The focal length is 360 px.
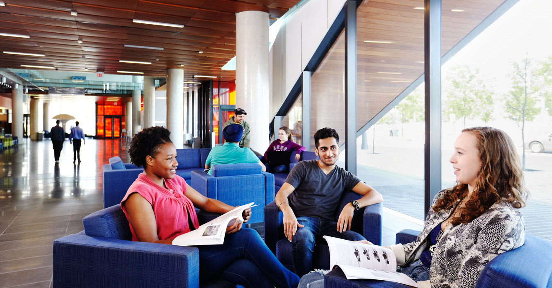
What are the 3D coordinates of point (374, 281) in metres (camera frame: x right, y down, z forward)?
(0.41, 0.57, 1.48)

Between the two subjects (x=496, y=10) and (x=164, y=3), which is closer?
(x=496, y=10)

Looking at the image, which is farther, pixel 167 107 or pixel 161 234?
pixel 167 107

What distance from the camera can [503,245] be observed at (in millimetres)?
1332

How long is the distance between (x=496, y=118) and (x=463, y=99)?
433 millimetres

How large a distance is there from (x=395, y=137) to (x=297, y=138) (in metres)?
3.81

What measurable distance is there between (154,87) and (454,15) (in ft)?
52.0

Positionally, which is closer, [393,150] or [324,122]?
[393,150]

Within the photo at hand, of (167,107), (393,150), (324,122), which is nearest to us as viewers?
(393,150)

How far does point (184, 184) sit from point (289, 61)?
6821mm

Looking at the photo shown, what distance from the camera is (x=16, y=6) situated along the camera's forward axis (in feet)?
21.2

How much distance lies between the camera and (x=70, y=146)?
21344mm

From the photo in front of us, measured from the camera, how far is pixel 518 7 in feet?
10.4

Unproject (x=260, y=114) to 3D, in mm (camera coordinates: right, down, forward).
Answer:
(-283, -543, 6684)

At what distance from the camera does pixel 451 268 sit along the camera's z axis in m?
1.46

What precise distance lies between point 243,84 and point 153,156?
473 centimetres

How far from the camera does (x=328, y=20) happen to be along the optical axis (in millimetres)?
6688

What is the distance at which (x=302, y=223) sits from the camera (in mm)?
2529

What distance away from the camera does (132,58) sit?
11578 mm

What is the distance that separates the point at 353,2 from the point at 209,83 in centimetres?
1235

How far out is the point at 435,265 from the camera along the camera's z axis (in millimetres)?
1527

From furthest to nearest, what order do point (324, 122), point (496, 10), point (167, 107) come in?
point (167, 107) → point (324, 122) → point (496, 10)

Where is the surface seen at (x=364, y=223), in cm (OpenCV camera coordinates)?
(62, 56, 249)
